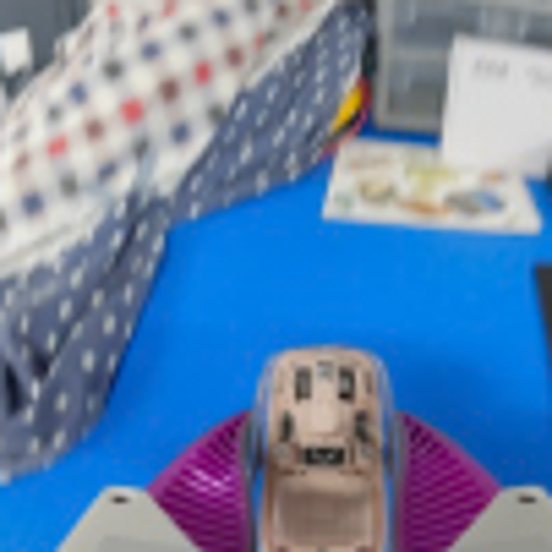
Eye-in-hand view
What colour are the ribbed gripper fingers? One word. Purple
Give the depth of the point near <511, 112> relative to the camera. Give it in metres. A rough figure will do. Approx. 0.44 m.
I'd like the distance from the camera to the spot at <194, 347>. Give it in metres. A rough figure will do. Approx. 0.34 m.
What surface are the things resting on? They're on a plain bright blue tabletop.
Guess how far the spot at <30, 445> is from the lens. Give it in metres. A rough figure will do. Approx. 0.26 m.
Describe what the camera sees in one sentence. A blurry wrist-camera view of a beige device with dark slots between purple ribbed gripper fingers, with patterned fabric at the left and a white card and a printed flat item at the back.
In this image, is the spot at <292, 292> over 0.5 m away from the camera? No.
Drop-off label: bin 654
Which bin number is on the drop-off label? Bin 654
